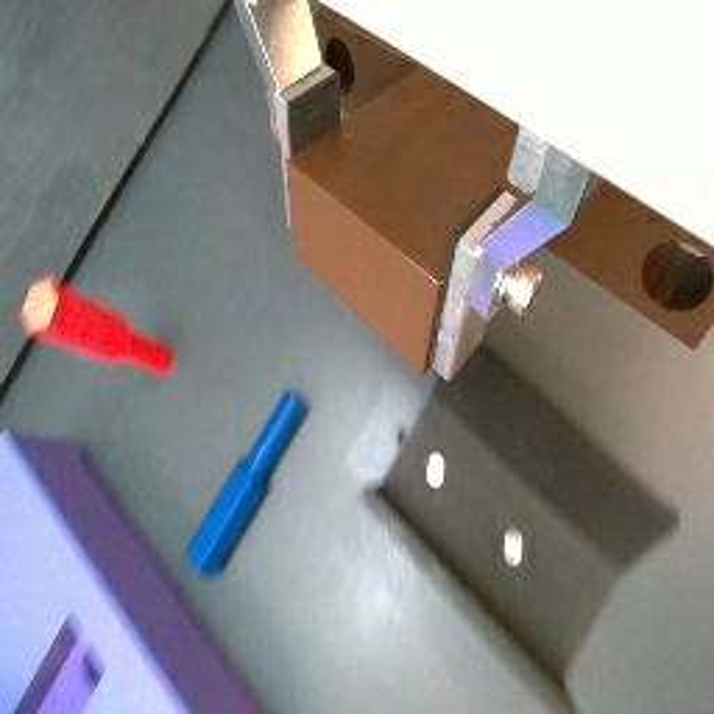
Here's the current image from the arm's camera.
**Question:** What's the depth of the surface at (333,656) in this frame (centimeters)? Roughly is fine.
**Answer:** 26 centimeters

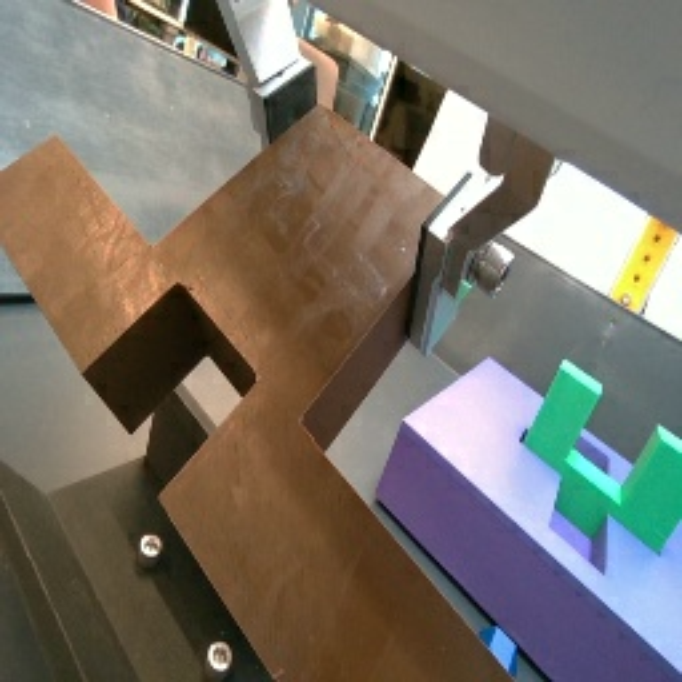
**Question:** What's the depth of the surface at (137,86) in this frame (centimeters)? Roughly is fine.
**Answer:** 40 centimeters

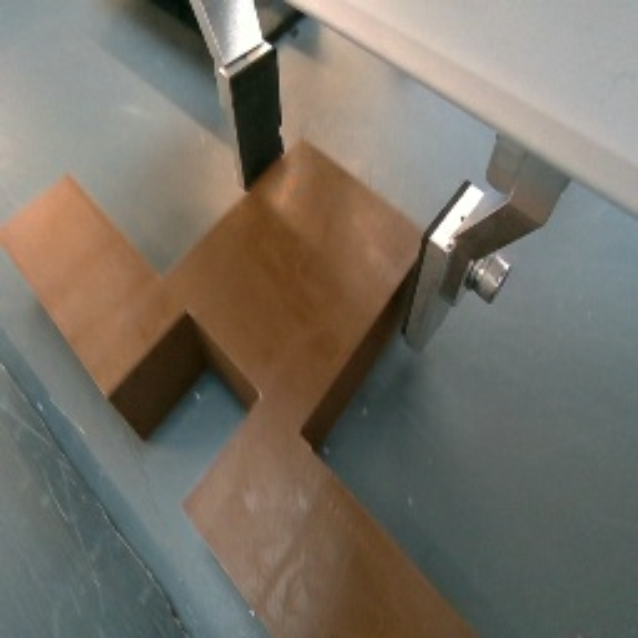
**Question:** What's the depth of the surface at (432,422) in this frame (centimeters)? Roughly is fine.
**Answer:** 14 centimeters

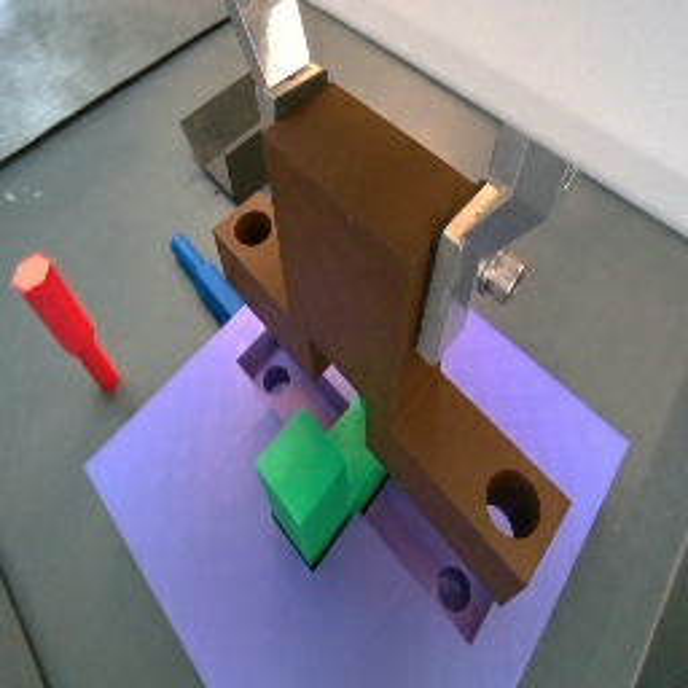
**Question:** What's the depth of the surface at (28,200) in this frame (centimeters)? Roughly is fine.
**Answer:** 43 centimeters

